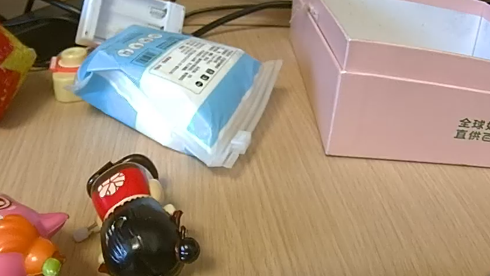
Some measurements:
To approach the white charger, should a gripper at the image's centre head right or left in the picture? left
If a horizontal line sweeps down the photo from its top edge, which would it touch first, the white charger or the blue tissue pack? the white charger
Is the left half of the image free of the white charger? no
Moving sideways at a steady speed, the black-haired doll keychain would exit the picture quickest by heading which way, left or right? left
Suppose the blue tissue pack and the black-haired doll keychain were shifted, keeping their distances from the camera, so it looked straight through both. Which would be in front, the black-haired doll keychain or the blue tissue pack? the black-haired doll keychain
